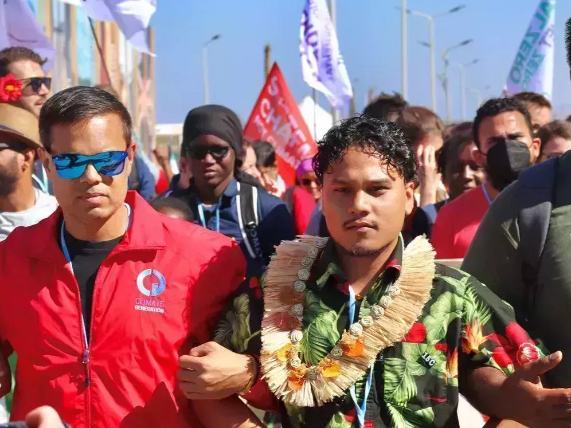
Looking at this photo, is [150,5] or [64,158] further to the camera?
[150,5]

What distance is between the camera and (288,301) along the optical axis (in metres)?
3.49

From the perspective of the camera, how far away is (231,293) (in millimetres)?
3769

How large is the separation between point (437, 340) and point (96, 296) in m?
1.21

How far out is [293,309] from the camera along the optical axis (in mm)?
3474

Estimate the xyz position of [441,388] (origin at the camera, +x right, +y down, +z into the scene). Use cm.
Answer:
(50, 56, 335)

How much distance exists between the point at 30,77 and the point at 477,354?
4326 mm

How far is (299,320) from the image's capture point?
3.46 metres

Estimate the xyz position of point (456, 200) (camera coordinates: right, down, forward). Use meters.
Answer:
(0.95, -0.07, 5.82)

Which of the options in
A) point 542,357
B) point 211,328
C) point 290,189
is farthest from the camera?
point 290,189

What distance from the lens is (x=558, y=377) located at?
344 centimetres

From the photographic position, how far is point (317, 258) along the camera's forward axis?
360 cm

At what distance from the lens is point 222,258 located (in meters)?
3.82

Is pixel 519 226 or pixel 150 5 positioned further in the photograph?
pixel 150 5

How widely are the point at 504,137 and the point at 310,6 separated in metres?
8.15

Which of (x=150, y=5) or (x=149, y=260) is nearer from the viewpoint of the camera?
(x=149, y=260)

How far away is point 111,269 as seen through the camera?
3.78 meters

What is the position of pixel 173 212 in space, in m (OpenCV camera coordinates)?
(-0.62, -0.01, 5.85)

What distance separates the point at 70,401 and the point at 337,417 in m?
0.94

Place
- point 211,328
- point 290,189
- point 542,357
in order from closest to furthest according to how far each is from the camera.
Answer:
point 542,357 < point 211,328 < point 290,189

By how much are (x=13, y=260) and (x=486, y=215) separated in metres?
1.71

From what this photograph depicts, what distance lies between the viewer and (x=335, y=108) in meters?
14.1

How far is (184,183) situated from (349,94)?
265 inches
